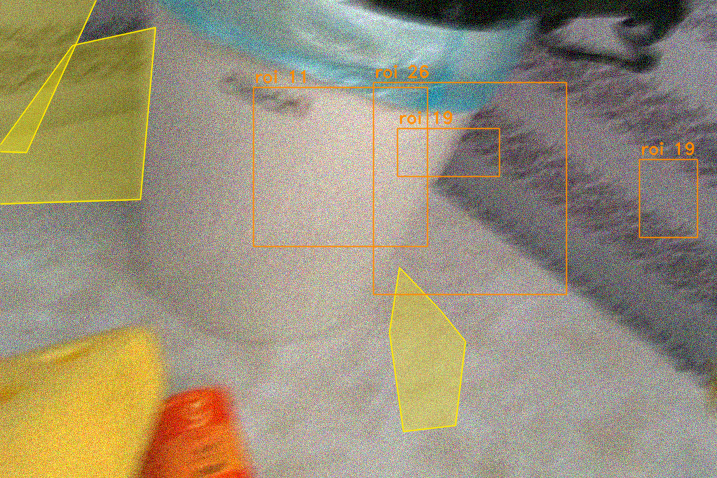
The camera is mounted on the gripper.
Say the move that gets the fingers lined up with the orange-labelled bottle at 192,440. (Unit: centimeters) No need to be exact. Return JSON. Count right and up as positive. {"right_cm": -14, "up_cm": -21}
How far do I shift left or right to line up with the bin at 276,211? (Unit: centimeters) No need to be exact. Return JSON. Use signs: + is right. {"right_cm": -11}
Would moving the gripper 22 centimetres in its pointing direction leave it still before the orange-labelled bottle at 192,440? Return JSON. {"result": false}
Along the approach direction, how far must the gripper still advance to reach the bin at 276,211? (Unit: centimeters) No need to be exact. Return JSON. {"result_cm": 24}
